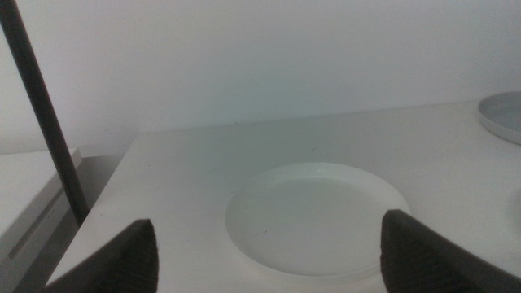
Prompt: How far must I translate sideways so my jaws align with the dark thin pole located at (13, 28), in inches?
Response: left 9.5

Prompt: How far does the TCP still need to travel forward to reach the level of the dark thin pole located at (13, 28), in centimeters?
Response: 27.6

